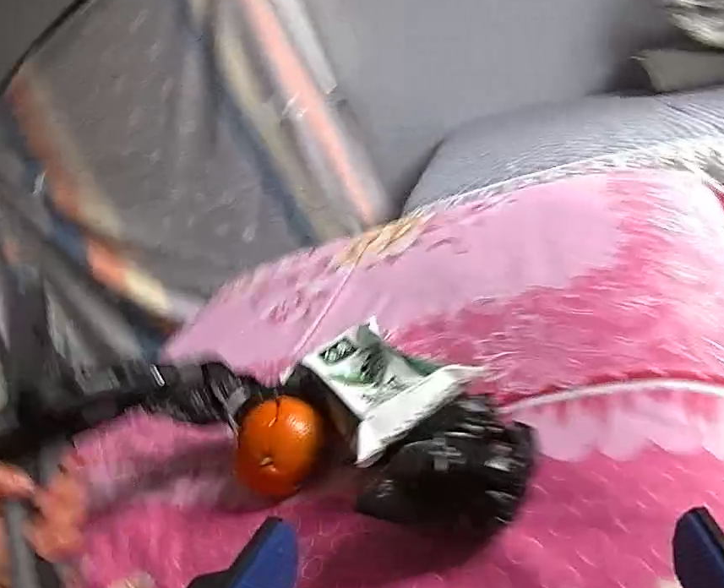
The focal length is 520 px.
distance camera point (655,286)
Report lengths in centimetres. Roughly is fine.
Estimated at 31 centimetres.
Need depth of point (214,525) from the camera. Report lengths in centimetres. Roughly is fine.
I'd say 33 centimetres.
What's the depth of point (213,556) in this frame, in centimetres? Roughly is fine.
About 30 centimetres.
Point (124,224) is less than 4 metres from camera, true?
yes
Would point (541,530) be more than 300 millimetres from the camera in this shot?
no
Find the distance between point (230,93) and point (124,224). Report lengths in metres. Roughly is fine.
It comes to 0.68 metres.
